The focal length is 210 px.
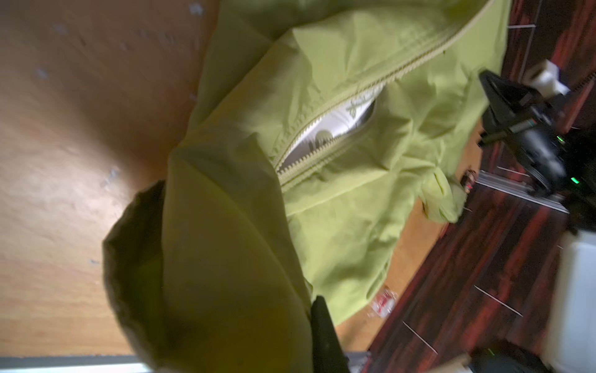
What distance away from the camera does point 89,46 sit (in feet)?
0.327

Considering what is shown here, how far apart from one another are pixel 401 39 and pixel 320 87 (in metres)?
0.074

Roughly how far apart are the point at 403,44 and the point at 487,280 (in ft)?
2.601

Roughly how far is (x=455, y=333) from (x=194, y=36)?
875 mm

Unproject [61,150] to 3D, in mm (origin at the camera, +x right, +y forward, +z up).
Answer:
(-125, 106, 19)

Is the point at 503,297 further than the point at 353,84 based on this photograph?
Yes

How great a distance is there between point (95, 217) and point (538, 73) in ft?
1.936

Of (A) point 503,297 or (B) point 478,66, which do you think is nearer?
(B) point 478,66

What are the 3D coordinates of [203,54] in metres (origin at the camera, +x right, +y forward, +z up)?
(-0.064, 0.129, 0.078)

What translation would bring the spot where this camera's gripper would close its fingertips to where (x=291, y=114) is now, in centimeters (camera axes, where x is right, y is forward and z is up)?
(-1.0, 4.4, 9.8)

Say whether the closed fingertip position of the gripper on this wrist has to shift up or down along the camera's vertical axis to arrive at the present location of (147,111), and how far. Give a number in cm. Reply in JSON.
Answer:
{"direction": "up", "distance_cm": 9.4}

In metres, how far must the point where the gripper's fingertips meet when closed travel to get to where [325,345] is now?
0.028

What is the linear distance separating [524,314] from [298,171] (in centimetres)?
81.4

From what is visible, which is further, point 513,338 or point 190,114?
point 513,338

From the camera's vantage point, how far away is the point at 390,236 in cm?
29.3

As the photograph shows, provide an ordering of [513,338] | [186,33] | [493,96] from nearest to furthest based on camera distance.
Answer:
[186,33] → [493,96] → [513,338]

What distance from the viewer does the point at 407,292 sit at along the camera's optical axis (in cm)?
74.3

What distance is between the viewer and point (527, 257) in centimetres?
64.1

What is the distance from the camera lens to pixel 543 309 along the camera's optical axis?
1.883 ft

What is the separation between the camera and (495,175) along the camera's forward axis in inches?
30.11

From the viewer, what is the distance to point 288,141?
0.141 metres

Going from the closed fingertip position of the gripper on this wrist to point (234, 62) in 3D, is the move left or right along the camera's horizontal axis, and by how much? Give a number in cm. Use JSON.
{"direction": "left", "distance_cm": 4.5}

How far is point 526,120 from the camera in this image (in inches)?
11.36

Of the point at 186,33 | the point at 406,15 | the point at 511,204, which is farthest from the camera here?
the point at 511,204

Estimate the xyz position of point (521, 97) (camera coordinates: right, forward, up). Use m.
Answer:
(0.321, 0.313, 0.131)

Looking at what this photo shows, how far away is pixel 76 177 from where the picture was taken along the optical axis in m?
0.113

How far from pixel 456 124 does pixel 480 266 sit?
0.600 m
